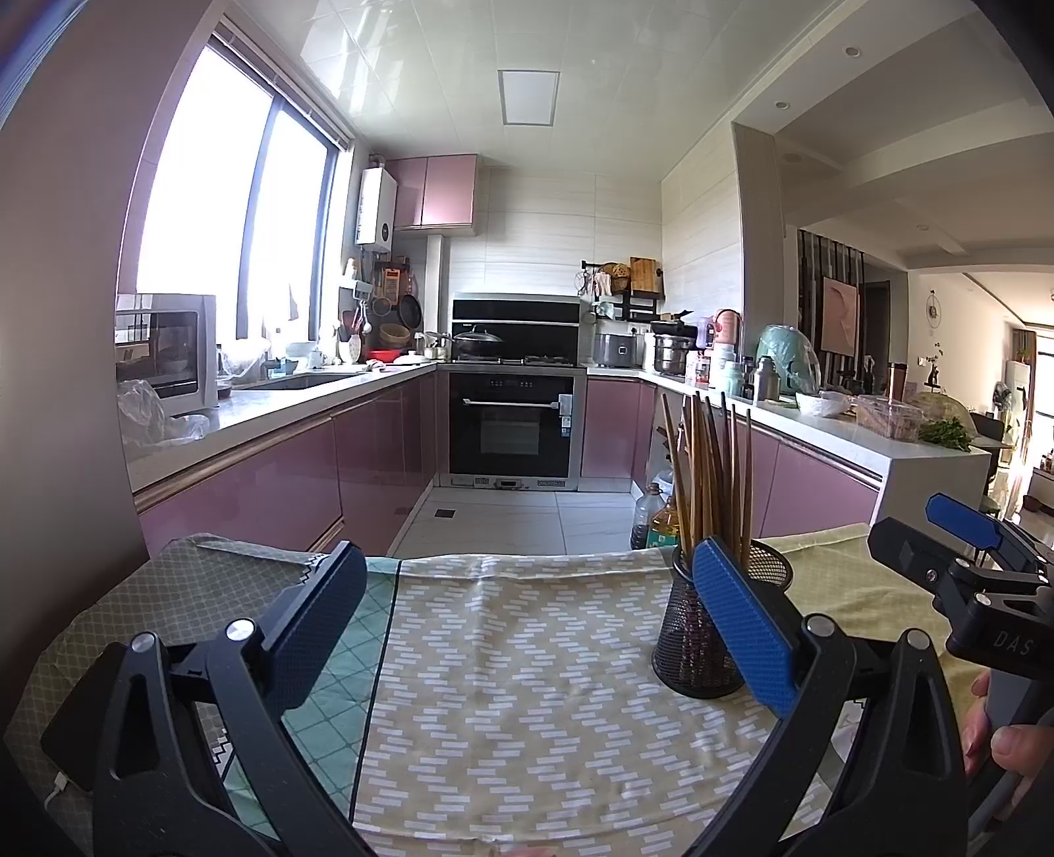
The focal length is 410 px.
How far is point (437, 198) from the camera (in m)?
2.381
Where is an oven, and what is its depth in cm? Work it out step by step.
Pixel: (514, 426)
Opposite edges: (447, 424), (582, 429)
Size in pixels = √((582 − 447)² + (429 − 424)²) = 135 px
True size ≈ 81.6 cm
Depth = focal length × true size / size in pixels = 410 × 81.6 / 135 = 247.8 cm
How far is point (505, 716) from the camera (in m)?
0.213
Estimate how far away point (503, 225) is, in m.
2.684
